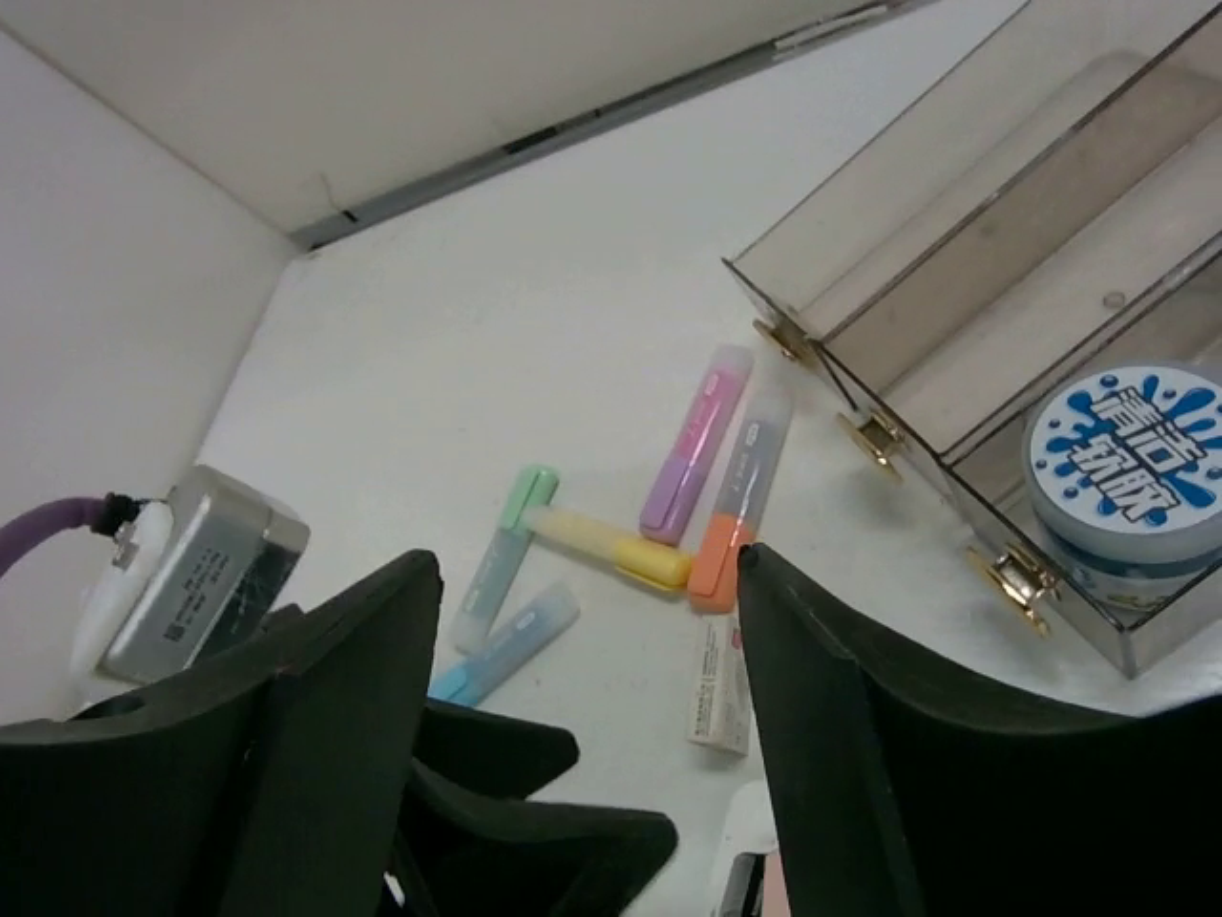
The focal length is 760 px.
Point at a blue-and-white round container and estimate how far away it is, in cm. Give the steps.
Position in the image: (1121, 449)
Endpoints: (1122, 365), (1122, 612)
Span in pixels = 612 - 365 = 247 px
Real span: about 7.9 cm
Distance = focal length * real span / span in pixels = 760 * 7.9 / 247 = 24.3 cm
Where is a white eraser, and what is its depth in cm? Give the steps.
Position in the image: (718, 721)
Endpoints: (717, 747), (729, 616)
Span in pixels = sqrt((729 - 717)^2 + (747 - 616)^2) = 132 px
Real span: about 5.5 cm
Distance = focal length * real span / span in pixels = 760 * 5.5 / 132 = 31.7 cm
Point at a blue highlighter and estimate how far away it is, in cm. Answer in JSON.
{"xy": [548, 612], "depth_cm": 40.9}
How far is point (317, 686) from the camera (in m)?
0.089
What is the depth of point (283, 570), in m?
0.184
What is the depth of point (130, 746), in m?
0.056
